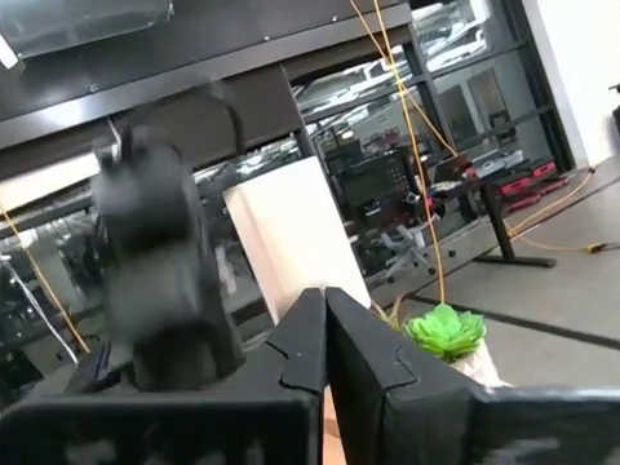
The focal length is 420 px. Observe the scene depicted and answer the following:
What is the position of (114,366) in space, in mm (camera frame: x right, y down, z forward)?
(-543, 371, 1120)

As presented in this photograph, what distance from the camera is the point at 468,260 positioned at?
13.120 ft

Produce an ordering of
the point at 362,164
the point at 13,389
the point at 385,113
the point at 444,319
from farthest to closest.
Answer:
the point at 385,113
the point at 13,389
the point at 362,164
the point at 444,319

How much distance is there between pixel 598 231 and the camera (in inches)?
139.88

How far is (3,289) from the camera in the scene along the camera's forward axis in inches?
127.98

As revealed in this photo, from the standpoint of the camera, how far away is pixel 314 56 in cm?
400.8

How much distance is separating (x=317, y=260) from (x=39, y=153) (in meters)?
3.48

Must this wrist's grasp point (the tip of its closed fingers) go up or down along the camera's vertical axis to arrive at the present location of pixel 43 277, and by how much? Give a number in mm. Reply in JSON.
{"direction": "down", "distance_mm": 357}

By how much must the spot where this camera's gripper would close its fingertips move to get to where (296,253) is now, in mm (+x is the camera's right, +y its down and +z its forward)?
(-23, 11, 466)

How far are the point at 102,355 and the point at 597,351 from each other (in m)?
2.24

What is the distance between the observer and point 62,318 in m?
3.39

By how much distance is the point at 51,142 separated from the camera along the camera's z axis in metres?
3.23

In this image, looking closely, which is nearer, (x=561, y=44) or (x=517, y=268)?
(x=517, y=268)

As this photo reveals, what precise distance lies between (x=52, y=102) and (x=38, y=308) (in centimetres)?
168.9

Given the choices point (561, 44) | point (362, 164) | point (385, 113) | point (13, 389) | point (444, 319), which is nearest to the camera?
point (444, 319)

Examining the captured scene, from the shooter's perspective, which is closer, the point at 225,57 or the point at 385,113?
the point at 225,57

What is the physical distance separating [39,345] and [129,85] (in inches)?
90.61

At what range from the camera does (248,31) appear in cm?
372.2

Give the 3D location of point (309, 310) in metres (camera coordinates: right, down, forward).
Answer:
(0.000, 0.016, 0.088)

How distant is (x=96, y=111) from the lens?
331.2cm

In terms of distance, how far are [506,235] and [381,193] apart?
153.0 cm

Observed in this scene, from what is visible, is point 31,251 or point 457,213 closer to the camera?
point 31,251

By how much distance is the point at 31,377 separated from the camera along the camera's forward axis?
3.31m

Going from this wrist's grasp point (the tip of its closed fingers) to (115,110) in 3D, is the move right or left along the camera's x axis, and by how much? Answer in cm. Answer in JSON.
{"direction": "left", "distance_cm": 162.0}

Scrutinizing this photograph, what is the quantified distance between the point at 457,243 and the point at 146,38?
143.15 inches

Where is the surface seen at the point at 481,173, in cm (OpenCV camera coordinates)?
(126.9, -43.8, 317.2)

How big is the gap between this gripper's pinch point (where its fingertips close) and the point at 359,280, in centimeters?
52.5
